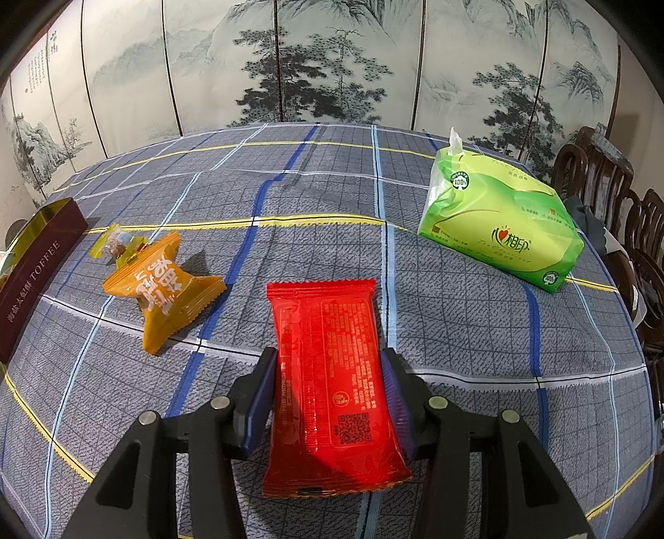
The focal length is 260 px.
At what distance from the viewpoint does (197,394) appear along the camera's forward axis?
0.11 meters

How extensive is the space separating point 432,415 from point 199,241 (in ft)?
0.65

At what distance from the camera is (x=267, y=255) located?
17.6 centimetres

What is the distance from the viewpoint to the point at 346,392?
98mm

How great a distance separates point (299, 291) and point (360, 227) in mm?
76

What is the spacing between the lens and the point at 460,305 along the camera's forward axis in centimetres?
14.3

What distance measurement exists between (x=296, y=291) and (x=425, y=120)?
97.5 cm

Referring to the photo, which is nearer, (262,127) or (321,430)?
(321,430)

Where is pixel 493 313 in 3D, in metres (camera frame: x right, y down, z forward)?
(0.106, 0.017, 0.138)

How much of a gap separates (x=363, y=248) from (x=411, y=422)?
0.420 feet

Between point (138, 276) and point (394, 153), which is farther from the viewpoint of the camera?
point (394, 153)

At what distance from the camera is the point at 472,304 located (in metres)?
0.14

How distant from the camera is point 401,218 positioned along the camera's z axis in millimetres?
207

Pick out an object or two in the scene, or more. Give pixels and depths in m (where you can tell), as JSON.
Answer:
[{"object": "red foil snack packet", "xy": [332, 386], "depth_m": 0.100}, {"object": "painted folding screen", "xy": [332, 62]}, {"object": "orange wrapped snack", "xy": [164, 286], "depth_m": 0.121}, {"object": "green tissue pack", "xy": [498, 224], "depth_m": 0.143}, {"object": "small yellow candy", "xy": [118, 247], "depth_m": 0.163}, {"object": "grey-blue checked cloth", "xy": [316, 232], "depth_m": 0.189}]

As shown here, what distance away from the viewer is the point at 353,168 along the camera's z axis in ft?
0.88

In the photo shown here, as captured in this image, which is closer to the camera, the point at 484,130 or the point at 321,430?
the point at 321,430

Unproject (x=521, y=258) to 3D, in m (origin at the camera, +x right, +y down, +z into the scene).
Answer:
(0.141, -0.021, 0.145)

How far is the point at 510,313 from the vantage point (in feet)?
0.44
